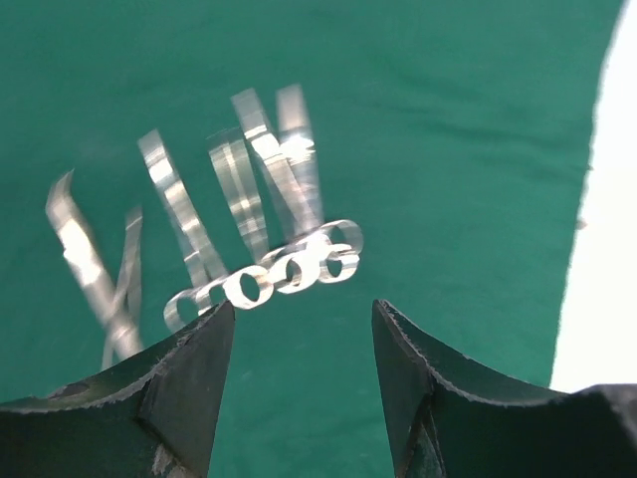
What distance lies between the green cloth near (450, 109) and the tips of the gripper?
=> approx. 21 cm
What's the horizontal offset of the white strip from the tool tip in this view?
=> 28 cm right
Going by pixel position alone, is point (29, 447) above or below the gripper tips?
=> below
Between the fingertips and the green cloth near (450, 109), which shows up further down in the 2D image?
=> the fingertips
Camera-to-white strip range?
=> approx. 39 cm
